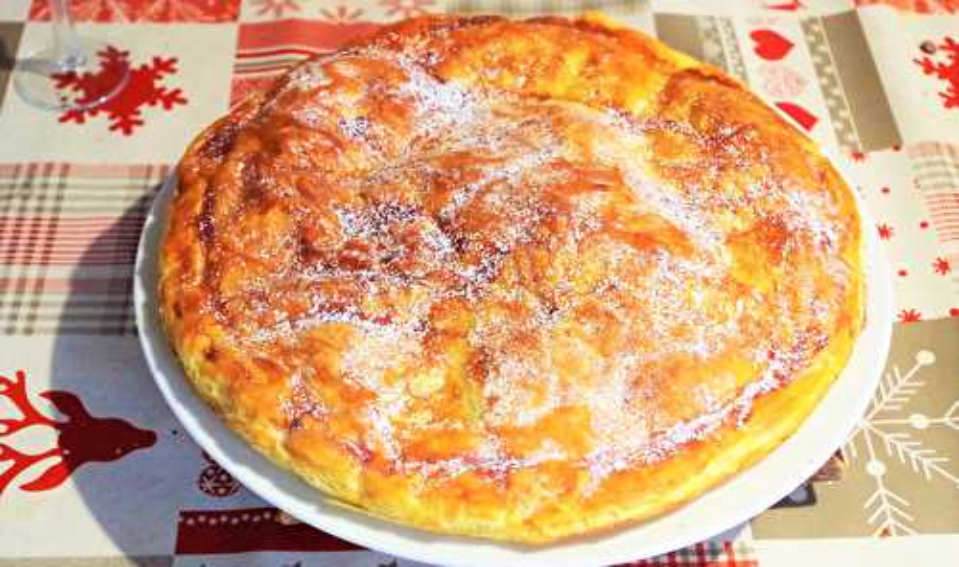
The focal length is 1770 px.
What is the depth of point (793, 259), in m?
0.745
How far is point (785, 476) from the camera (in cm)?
71.2
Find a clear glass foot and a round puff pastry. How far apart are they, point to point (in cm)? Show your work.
Clear glass foot: pixel (71, 77), depth ≈ 96.2 cm
Round puff pastry: pixel (511, 274), depth ≈ 72.9 cm
Gap in the image plane ≈ 25.9 cm
Depth gap = 96.2 - 72.9 = 23.3 cm
Distance = sqrt(gap in the image plane^2 + depth gap^2) = sqrt(25.9^2 + 23.3^2) = 34.8 cm
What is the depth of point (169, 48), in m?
0.979
